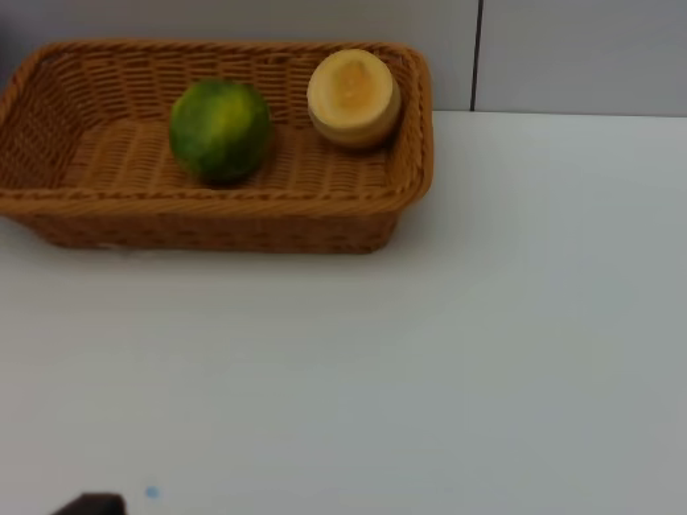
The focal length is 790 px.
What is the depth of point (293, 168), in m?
0.592
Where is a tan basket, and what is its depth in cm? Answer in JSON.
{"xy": [72, 161], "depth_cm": 59.2}
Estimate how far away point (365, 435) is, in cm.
43.8
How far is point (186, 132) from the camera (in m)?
0.535
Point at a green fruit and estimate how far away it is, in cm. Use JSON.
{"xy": [221, 128], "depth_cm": 53.6}
